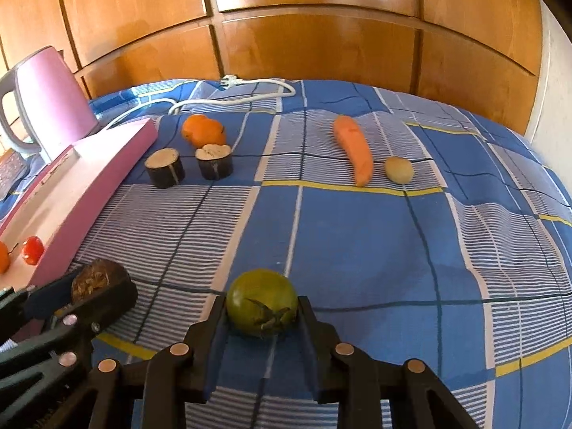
object width the green tomato at (262,297): 32 mm
distance from camera to the green tomato at (262,297): 101 mm
